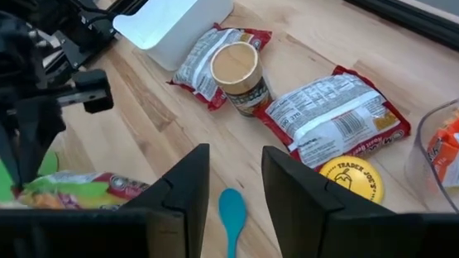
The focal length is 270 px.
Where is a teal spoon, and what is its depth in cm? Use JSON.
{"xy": [231, 213], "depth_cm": 34.4}
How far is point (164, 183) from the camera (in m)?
0.071
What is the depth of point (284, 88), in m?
0.398
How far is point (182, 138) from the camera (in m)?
0.429
